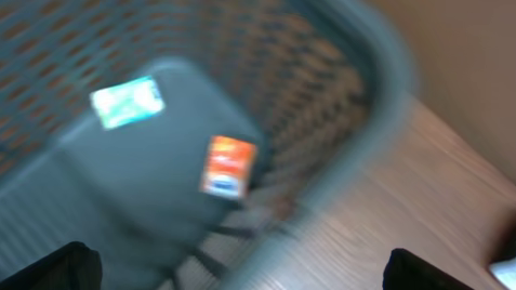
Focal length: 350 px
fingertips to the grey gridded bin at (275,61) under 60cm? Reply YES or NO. YES
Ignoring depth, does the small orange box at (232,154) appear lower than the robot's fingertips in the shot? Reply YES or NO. NO
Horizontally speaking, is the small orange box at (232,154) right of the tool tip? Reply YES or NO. NO
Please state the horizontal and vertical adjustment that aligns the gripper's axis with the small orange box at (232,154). left: 10mm, down: 146mm
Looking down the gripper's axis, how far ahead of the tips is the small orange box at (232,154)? 332mm
